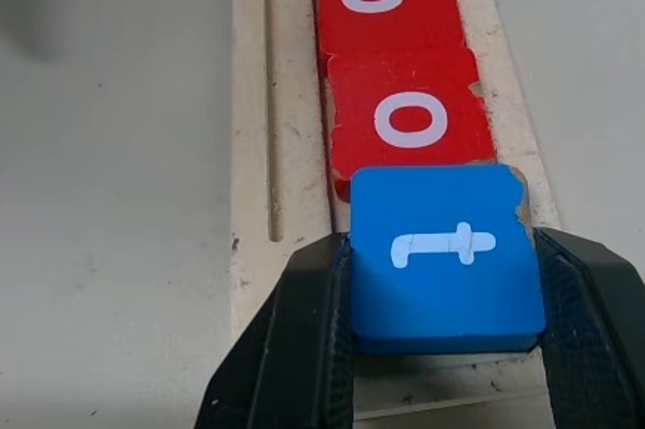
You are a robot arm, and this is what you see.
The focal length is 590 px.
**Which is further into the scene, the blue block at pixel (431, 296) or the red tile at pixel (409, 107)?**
the red tile

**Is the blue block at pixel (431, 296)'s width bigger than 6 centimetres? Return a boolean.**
false

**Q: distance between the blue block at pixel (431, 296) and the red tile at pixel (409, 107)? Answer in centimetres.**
3.9 centimetres

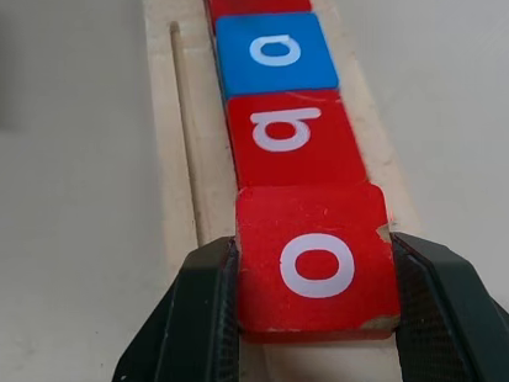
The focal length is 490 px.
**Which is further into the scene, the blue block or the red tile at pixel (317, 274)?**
the blue block

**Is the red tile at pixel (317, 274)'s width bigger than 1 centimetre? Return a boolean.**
true

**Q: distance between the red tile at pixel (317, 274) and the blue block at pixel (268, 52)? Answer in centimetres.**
7.1 centimetres

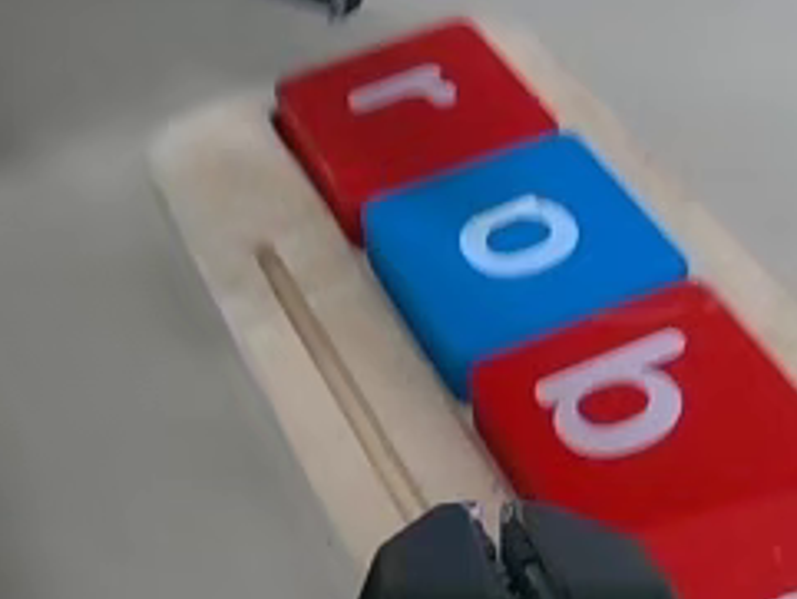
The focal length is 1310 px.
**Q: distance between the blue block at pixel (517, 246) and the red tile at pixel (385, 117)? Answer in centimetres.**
3.3 centimetres

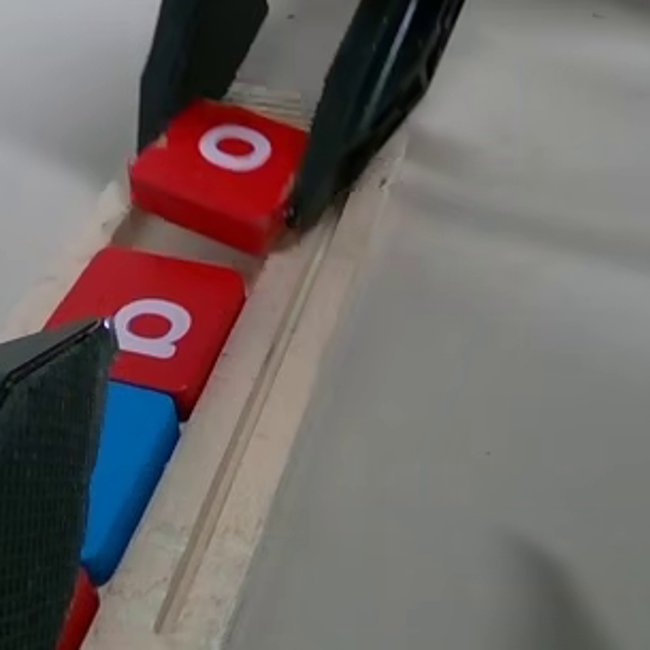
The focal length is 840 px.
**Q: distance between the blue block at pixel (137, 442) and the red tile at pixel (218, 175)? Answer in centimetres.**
5.8 centimetres

